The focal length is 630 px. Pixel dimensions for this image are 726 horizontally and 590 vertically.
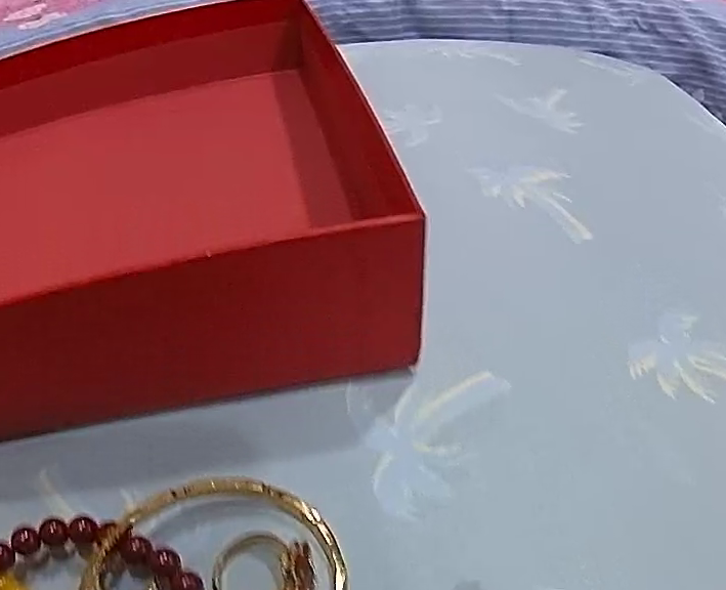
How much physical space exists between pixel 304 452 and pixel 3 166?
250 millimetres

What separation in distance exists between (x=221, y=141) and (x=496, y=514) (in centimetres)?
21.1

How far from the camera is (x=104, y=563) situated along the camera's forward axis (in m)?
0.130

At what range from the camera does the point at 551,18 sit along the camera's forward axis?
0.408 meters

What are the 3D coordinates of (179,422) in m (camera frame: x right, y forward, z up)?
(-0.050, 0.167, -0.034)

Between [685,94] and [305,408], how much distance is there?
12.52 inches

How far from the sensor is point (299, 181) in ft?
0.830

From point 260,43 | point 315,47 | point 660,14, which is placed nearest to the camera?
point 315,47

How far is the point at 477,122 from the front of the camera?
290mm

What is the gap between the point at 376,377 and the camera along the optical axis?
17.7 cm

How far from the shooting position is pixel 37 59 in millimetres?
308

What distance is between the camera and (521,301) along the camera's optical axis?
0.198 metres

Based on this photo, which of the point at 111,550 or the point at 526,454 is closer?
the point at 111,550

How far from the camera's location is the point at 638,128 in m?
0.293

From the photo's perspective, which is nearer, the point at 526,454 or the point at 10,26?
the point at 526,454

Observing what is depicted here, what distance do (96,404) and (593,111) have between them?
0.888ft

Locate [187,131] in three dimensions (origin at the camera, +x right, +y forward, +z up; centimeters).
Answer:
(-8.3, 29.8, 8.3)

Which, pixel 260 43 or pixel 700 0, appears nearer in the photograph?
pixel 260 43

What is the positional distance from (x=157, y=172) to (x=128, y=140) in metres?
0.045

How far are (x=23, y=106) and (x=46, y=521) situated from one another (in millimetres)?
279

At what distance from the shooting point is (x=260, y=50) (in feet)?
1.118

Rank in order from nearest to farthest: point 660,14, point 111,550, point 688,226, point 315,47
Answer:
point 111,550, point 688,226, point 315,47, point 660,14

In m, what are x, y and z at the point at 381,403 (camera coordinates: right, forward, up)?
(0.005, 0.169, -0.029)
